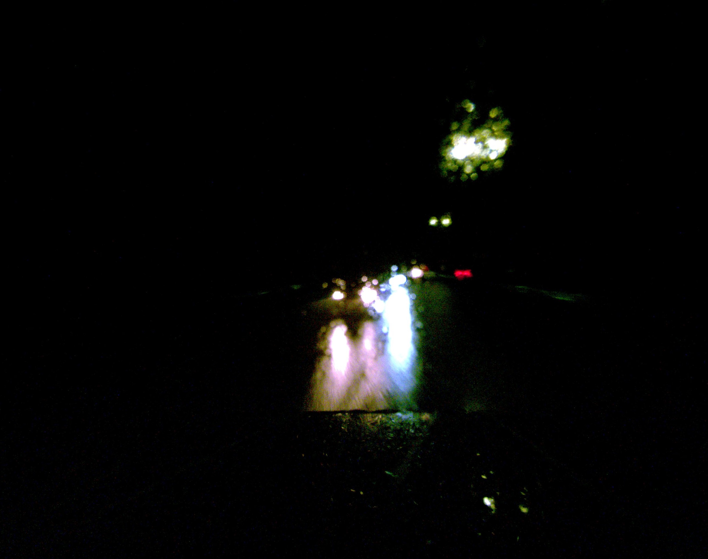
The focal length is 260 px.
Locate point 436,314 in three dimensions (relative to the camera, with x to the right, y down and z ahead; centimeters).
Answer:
(299, 127, 961)

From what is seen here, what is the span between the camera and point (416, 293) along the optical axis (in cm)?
1851

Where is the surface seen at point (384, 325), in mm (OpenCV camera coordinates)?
(933, 1416, 8095)

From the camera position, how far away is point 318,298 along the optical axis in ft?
56.7

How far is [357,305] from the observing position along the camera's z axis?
9.49 m

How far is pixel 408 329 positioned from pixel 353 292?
3.17 meters

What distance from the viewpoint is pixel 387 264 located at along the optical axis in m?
65.4

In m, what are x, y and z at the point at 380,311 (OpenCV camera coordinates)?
(1.08, 1.31, 10.83)

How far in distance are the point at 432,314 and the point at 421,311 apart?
69 cm

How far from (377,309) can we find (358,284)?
1236 mm

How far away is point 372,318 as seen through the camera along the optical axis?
937cm

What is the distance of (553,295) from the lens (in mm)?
8345

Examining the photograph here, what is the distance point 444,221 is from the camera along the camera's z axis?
47.3 metres

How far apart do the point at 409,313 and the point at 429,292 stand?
899cm

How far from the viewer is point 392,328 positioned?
764cm

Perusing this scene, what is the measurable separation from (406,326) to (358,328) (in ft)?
8.44

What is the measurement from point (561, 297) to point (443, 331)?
4.01 metres

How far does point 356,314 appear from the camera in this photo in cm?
998
